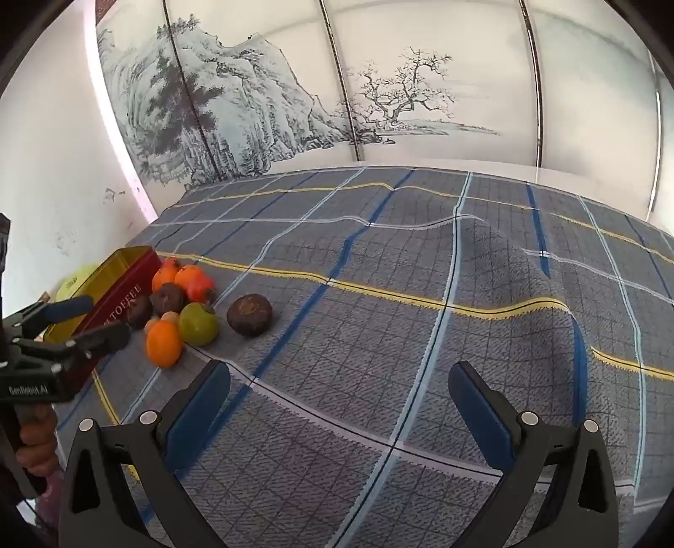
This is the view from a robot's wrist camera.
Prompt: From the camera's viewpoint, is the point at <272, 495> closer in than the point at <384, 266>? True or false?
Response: true

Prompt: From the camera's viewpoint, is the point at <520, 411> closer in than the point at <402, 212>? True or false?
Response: true

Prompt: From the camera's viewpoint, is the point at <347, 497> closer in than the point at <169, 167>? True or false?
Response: true

